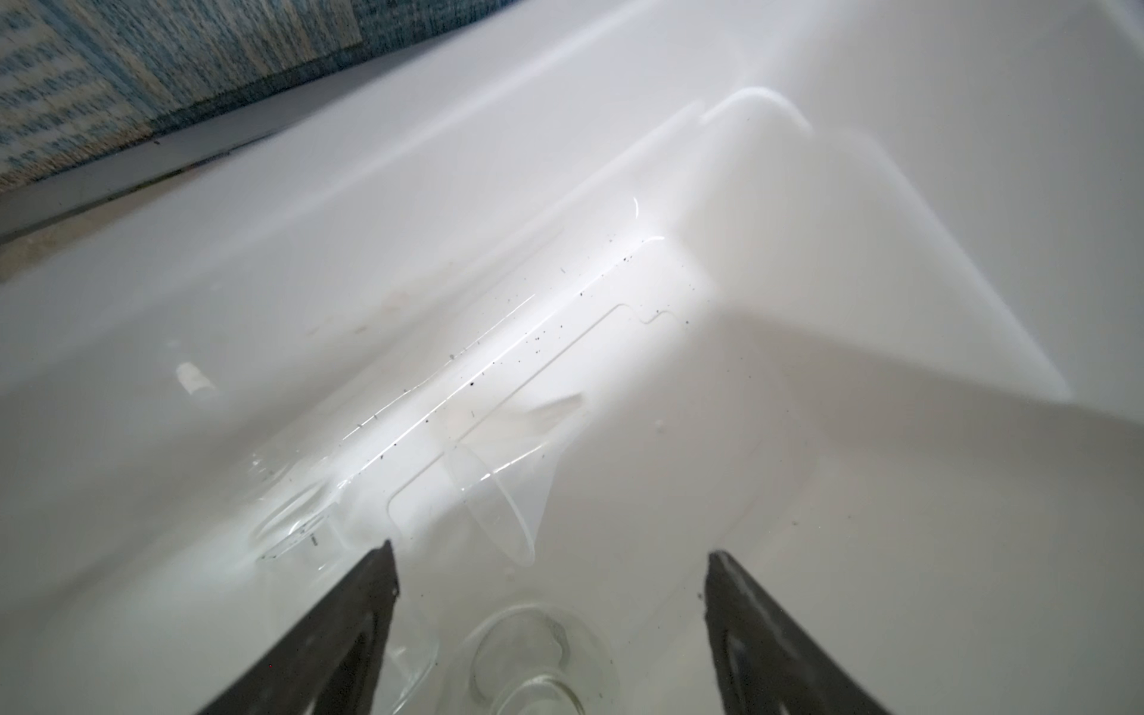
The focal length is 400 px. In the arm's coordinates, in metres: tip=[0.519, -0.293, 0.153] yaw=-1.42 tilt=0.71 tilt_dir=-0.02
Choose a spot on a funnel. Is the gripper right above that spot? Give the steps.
Funnel: at (502, 463)
Spot straight below the gripper: (509, 502)
Gap right in the picture ≈ -0.004 m
Gap up in the picture ≈ 0.020 m
Picture right, in the arm's axes = (cos(yaw), sin(yaw)) = (cos(-1.42), sin(-1.42)) = (0.150, -0.989)
Picture up, in the arm's axes = (-sin(yaw), cos(yaw)) = (0.989, 0.150)
Move = gap right · picture right + gap up · picture up = -0.004 · (0.150, -0.989) + 0.020 · (0.989, 0.150) = (0.019, 0.007) m
Target = tip + move = (0.519, -0.293) + (0.019, 0.007) = (0.538, -0.286) m
Length of the move = √(0.019² + 0.007²) = 0.02025 m
Lined up (within 0.02 m)? 0.02025 ≥ 0.02, so no
